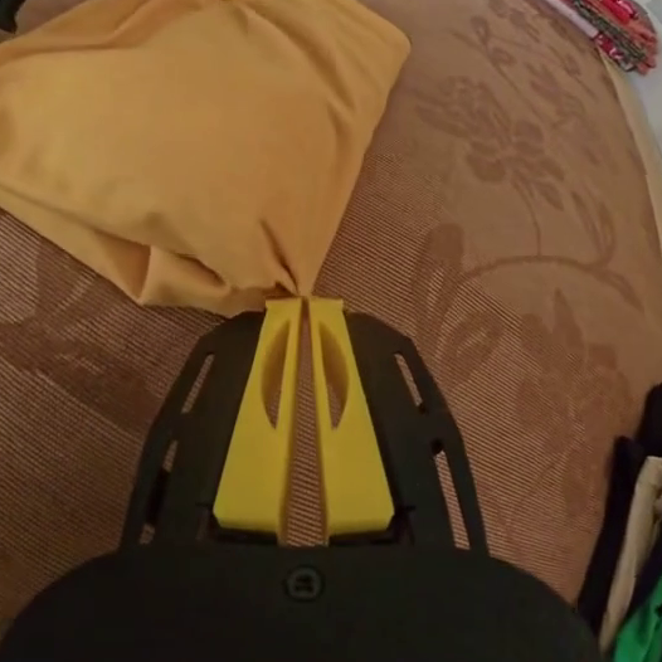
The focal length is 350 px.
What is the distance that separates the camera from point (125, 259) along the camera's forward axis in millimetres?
182

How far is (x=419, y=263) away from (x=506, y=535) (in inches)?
9.17

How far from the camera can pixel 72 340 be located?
0.173 metres

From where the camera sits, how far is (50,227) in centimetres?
17.0

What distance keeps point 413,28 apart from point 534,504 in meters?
0.557

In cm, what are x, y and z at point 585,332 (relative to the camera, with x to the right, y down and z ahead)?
(27.5, 0.6, 32.7)

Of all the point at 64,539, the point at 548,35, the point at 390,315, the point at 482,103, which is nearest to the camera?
the point at 64,539

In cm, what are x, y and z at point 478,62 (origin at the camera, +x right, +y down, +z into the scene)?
(21.8, -36.9, 38.5)

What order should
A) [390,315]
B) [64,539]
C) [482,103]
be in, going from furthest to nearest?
1. [482,103]
2. [390,315]
3. [64,539]

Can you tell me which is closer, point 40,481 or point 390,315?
point 40,481

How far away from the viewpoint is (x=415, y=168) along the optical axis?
28.7 centimetres

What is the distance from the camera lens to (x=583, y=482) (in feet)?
0.950

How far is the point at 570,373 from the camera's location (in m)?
0.306

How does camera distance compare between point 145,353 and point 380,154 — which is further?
point 380,154

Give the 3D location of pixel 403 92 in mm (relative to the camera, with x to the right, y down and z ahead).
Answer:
(79, -242, 308)

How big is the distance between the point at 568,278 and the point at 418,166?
0.673 ft

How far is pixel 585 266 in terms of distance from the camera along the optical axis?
35.2cm

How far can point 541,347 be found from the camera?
296mm

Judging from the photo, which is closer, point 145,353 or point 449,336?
point 145,353

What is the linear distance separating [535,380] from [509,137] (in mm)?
281

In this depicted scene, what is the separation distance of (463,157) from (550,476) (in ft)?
1.022

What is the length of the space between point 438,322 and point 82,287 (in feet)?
0.809

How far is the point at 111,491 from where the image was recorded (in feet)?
0.540
